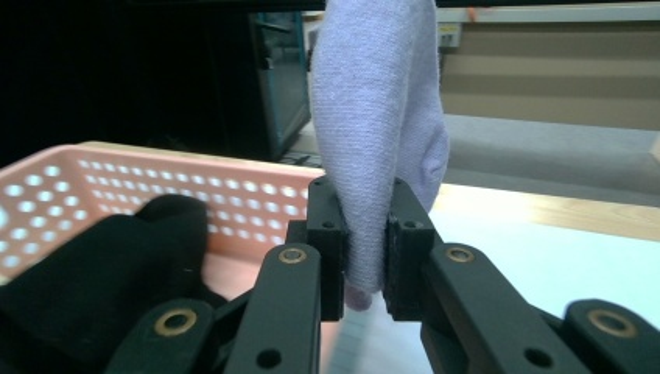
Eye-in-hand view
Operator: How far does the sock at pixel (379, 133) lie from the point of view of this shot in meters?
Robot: 0.08
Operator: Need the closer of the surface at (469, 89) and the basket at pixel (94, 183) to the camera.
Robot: basket at pixel (94, 183)
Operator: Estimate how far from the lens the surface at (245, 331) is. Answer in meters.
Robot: 0.05
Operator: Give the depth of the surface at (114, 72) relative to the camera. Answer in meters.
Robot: 1.33
